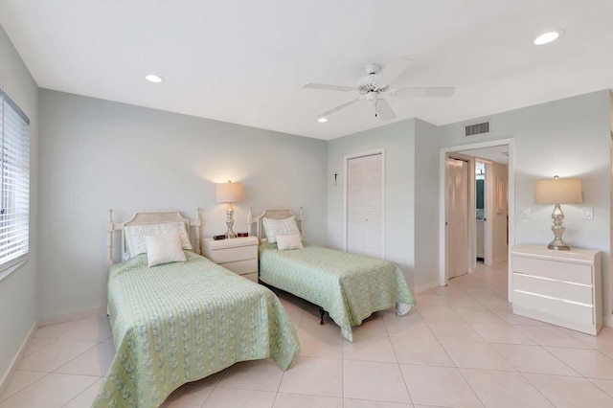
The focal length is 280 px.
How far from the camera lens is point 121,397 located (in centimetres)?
154

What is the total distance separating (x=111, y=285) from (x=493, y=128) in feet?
14.9

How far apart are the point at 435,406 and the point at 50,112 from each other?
13.8ft

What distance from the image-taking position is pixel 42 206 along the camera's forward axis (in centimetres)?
275

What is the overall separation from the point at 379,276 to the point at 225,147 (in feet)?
8.77

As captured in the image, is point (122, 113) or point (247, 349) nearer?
point (247, 349)

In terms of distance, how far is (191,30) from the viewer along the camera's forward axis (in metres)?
1.80

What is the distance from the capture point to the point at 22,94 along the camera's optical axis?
2248mm

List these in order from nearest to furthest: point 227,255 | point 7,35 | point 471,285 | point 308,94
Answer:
point 7,35 → point 308,94 → point 227,255 → point 471,285

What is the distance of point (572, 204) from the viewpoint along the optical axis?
2.93 meters

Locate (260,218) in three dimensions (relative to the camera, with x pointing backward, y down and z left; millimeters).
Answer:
(-4184, 226, 707)

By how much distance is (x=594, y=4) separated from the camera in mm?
1570

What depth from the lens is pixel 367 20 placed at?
1.70m

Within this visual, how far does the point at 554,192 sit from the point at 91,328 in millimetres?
4860

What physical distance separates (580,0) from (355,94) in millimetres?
1691

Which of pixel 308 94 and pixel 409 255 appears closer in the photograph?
pixel 308 94

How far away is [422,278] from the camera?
150 inches

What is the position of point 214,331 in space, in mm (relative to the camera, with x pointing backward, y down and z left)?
(-1880, 874, 632)

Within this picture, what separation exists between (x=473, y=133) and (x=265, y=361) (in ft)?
12.2

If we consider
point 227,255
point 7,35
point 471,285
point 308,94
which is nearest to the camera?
point 7,35

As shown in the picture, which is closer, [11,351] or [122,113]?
[11,351]

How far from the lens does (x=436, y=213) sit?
13.1 feet

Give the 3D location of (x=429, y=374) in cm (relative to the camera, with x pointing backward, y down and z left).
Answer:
(-204, 127, -91)
